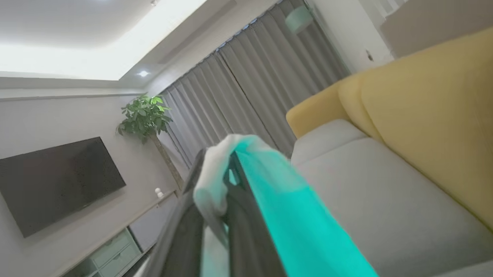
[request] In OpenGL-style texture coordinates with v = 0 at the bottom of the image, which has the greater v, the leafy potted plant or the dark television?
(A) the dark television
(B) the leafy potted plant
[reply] (B)
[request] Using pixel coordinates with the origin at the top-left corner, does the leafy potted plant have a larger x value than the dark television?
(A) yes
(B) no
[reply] (A)
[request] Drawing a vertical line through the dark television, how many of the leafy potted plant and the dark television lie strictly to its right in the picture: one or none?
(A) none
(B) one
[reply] (B)
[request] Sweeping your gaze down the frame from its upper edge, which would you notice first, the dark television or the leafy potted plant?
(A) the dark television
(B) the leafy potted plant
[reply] (B)
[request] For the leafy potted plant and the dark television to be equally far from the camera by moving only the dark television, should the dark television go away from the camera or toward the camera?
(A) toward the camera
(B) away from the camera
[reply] (B)
